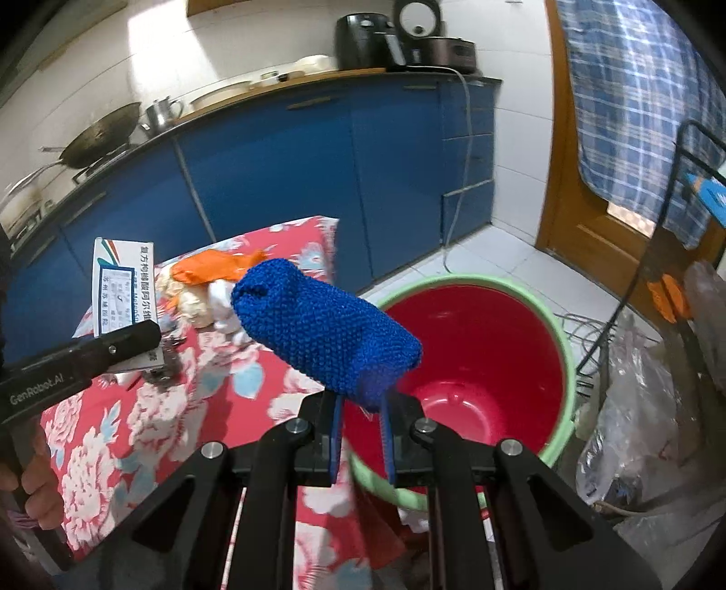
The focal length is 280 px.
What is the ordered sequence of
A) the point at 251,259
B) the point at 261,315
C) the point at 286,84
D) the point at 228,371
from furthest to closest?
the point at 286,84 → the point at 251,259 → the point at 228,371 → the point at 261,315

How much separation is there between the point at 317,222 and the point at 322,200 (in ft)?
1.315

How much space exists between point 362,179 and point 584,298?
101.5 cm

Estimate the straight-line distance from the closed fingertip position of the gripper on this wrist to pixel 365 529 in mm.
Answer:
119

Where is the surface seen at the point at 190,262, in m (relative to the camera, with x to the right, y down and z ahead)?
(-0.181, -0.041, 0.254)

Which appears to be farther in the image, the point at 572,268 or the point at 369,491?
the point at 572,268

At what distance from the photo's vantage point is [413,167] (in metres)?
0.898

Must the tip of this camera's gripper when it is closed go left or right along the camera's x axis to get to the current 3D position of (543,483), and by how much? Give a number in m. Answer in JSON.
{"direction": "right", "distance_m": 0.047}

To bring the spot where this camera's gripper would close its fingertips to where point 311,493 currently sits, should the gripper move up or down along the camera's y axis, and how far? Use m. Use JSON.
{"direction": "down", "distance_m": 0.095}

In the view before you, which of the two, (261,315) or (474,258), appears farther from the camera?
(474,258)

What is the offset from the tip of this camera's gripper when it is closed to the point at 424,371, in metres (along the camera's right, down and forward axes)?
(0.102, 0.077, 0.305)

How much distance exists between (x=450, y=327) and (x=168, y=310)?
39.9 centimetres

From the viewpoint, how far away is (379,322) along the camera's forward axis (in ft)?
0.336

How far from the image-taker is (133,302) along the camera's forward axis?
0.140 meters

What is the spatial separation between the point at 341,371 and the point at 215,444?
0.049m

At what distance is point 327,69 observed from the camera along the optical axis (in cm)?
74.8

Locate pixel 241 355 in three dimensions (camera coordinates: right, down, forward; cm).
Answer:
(-11.9, 5.4, 25.5)

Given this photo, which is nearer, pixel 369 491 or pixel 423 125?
pixel 369 491

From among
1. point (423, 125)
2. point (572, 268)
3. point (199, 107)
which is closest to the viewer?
point (199, 107)

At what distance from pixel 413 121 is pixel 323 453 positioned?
98.1 centimetres

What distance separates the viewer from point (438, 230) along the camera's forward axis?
3.788ft

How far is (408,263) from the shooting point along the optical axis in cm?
115.9

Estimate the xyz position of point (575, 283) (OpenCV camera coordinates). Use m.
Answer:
(0.951, -0.077, 0.971)

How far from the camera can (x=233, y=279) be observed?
0.257m

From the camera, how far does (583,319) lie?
0.836 meters

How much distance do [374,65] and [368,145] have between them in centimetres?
38.8

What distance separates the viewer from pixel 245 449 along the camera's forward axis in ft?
0.238
